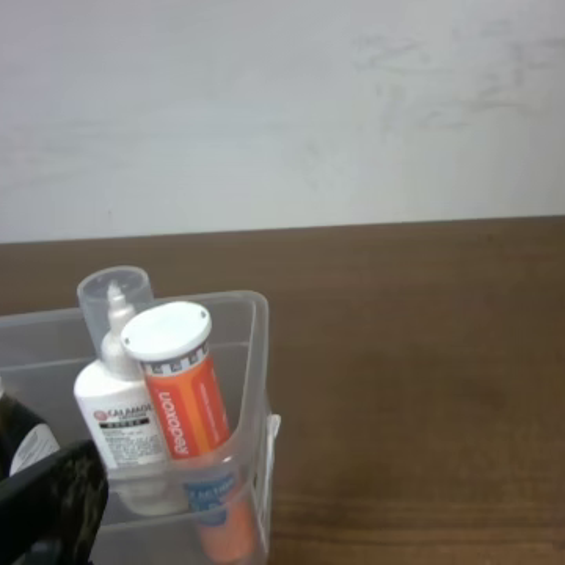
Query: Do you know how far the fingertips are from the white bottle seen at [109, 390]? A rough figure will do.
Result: Roughly 18 centimetres.
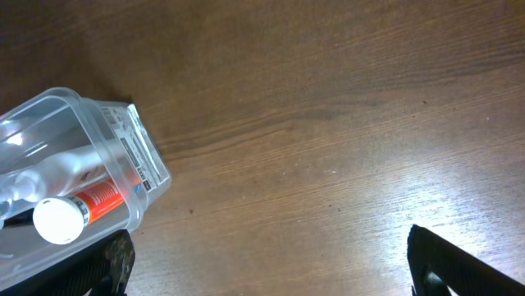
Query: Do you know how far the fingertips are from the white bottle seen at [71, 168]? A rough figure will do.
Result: Roughly 20 centimetres.
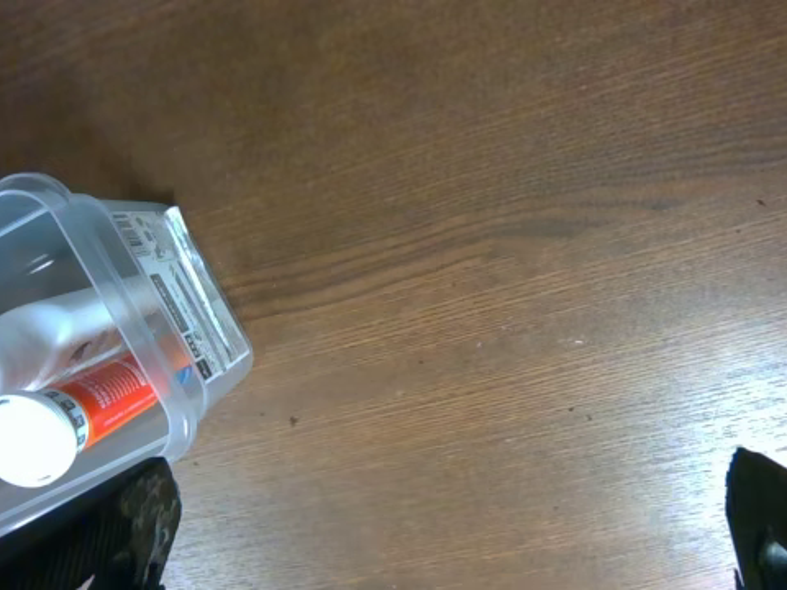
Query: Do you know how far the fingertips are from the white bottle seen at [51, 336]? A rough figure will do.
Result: Roughly 20 centimetres.
